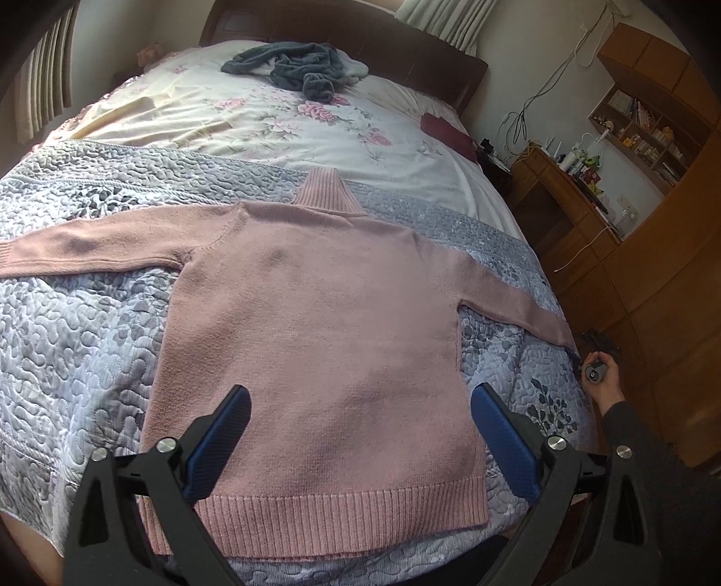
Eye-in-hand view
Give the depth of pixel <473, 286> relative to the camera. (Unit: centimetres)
Roughly 52.9 cm from the viewpoint.
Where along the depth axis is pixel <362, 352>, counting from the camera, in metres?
About 0.361 m from the camera.
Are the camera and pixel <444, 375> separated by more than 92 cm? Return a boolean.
false
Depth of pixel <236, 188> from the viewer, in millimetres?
About 482 mm from the camera.
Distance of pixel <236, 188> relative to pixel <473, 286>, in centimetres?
About 52.0 cm.
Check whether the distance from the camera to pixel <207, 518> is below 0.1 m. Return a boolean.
false
